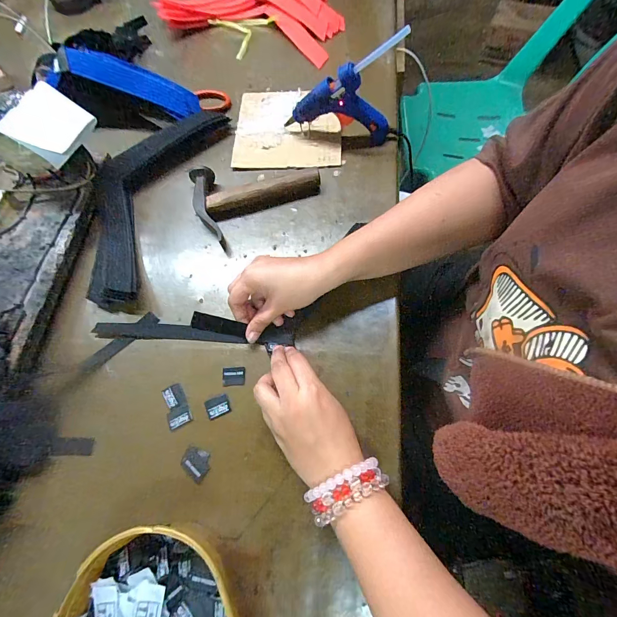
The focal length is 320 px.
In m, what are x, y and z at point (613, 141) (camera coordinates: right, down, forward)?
(0.185, -0.102, 0.197)

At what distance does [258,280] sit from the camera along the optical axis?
0.329 metres

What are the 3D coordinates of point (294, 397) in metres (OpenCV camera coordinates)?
(-0.012, 0.077, 0.283)

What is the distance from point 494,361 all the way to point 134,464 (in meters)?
0.343

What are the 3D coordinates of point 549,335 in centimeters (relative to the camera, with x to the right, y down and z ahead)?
(15.8, 1.8, 21.2)

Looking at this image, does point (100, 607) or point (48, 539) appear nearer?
point (100, 607)

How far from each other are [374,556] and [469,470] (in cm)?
9.4

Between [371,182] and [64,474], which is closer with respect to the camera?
[64,474]

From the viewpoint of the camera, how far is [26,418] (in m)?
0.331

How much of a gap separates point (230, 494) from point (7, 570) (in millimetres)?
205

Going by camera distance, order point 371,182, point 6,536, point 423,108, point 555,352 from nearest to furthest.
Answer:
point 555,352 → point 6,536 → point 371,182 → point 423,108

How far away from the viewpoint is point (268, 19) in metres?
0.587

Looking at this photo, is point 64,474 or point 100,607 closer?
point 100,607

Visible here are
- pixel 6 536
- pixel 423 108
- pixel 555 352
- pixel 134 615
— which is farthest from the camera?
pixel 423 108

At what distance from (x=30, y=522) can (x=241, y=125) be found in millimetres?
535

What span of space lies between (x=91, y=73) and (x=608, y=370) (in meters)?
0.656

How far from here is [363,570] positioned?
0.237m

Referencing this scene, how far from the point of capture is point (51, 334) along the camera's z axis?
369mm

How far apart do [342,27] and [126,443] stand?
742mm

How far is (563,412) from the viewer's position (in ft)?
0.607

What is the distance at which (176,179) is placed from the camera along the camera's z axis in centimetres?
46.0

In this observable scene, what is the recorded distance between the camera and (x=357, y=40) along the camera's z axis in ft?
2.586

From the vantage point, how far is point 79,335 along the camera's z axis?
1.234 feet
